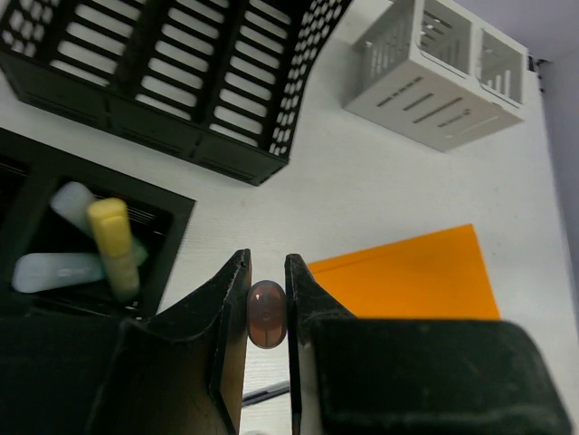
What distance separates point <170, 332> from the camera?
Point <170, 332> sits about 6.9 cm away.
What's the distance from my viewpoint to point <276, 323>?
11.1 cm or so.
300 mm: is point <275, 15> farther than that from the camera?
Yes
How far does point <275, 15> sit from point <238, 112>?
Around 15.6 cm.
